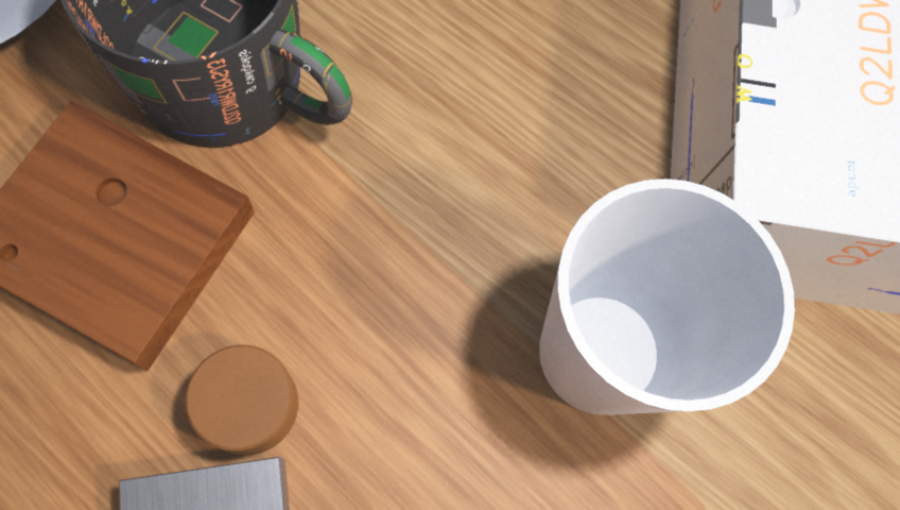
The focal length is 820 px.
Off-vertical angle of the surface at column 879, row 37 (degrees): 90
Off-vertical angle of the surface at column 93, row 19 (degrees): 3
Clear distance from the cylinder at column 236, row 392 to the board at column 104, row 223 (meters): 0.023
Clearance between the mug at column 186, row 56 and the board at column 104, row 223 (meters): 0.010
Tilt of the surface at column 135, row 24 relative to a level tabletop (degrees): 84
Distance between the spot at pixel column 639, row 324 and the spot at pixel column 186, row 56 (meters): 0.235
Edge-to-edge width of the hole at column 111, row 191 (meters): 0.013
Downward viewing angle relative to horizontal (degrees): 71
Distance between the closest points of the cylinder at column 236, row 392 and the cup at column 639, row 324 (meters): 0.099
